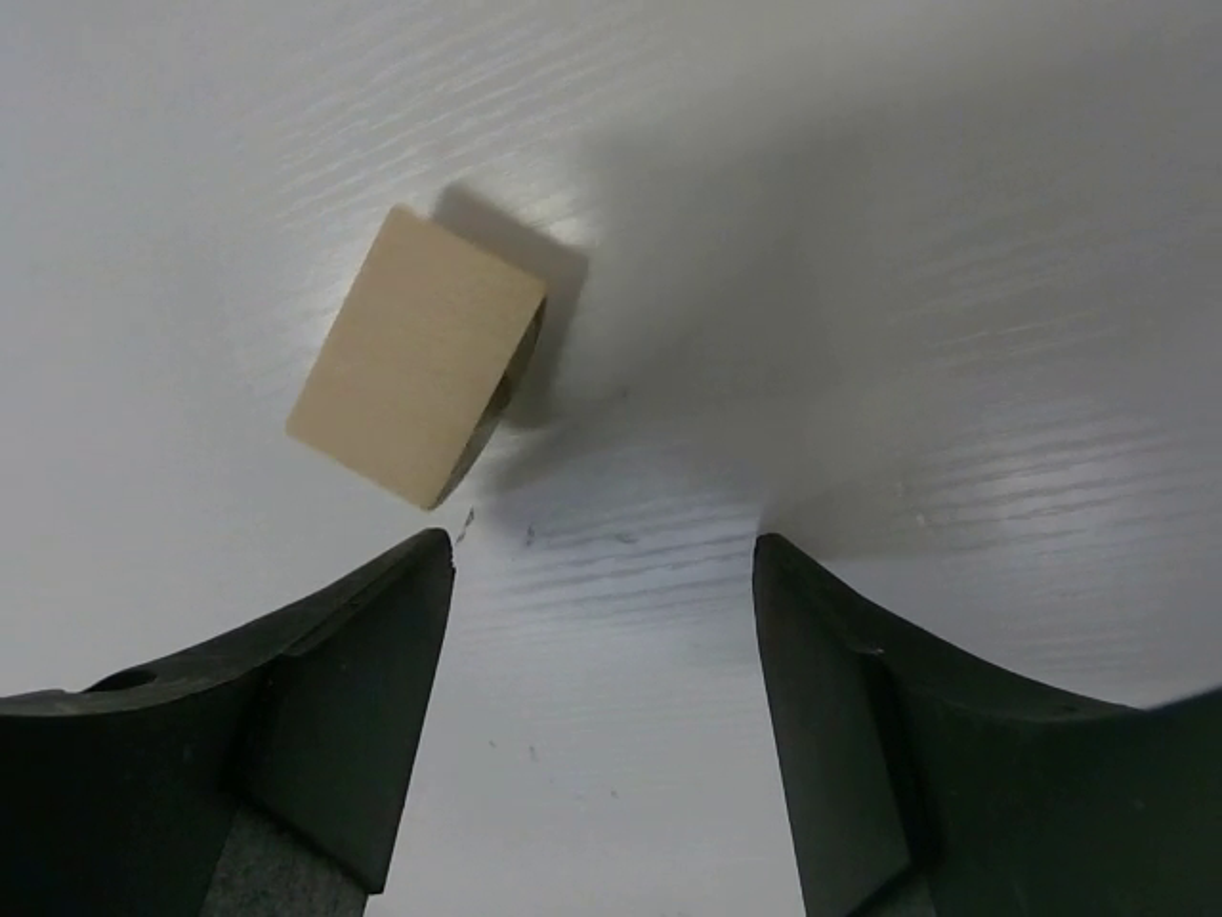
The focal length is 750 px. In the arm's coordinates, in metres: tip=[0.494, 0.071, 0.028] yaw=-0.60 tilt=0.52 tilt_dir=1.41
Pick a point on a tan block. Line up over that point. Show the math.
Tan block: at (434, 316)
Where the gripper would land: (610, 528)
Offset right in the image ≈ -0.022 m
Offset up in the image ≈ 0.049 m
Image right, in the arm's axes = (cos(yaw), sin(yaw)) = (cos(-0.60), sin(-0.60)) = (0.825, -0.565)
Image up, in the arm's axes = (-sin(yaw), cos(yaw)) = (0.565, 0.825)
Move = offset right × image right + offset up × image up = -0.022 × (0.825, -0.565) + 0.049 × (0.565, 0.825) = (0.010, 0.053) m
Goal = tip + move = (0.494, 0.071) + (0.010, 0.053) = (0.504, 0.124) m
Length of the move = √(0.010² + 0.053²) = 0.054 m
Already lined up (within 0.02 m)? 0.054 ≥ 0.02, so no
